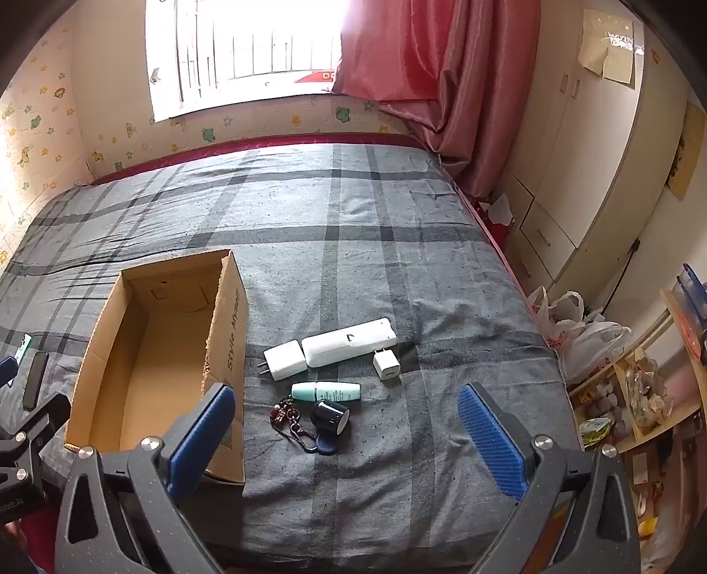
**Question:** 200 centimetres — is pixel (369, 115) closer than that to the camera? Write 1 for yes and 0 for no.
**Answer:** 1

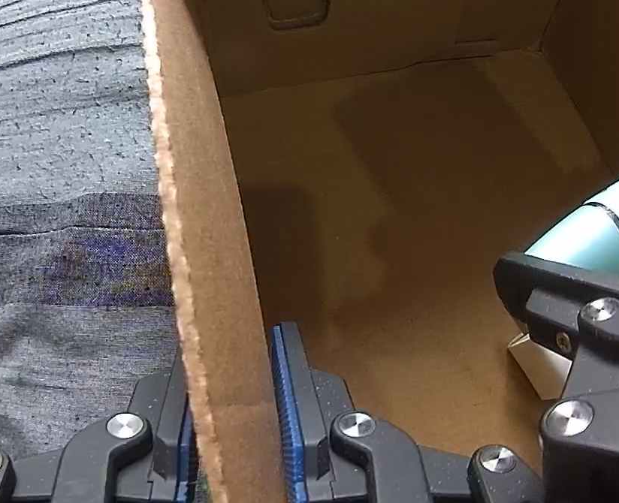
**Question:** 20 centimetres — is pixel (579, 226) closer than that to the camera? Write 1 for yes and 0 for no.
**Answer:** 1

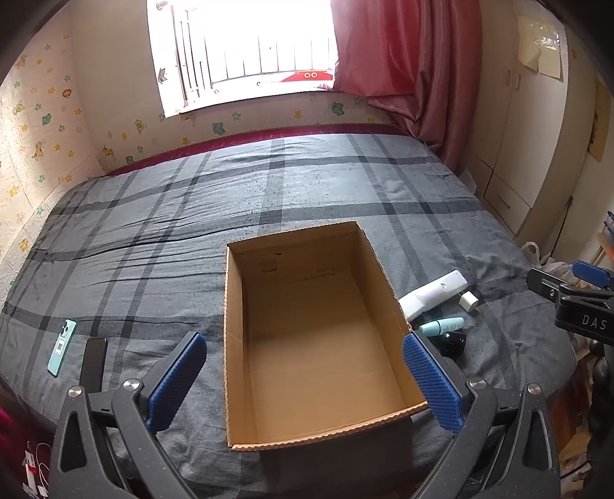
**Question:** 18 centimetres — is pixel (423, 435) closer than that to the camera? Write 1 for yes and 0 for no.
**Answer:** 0

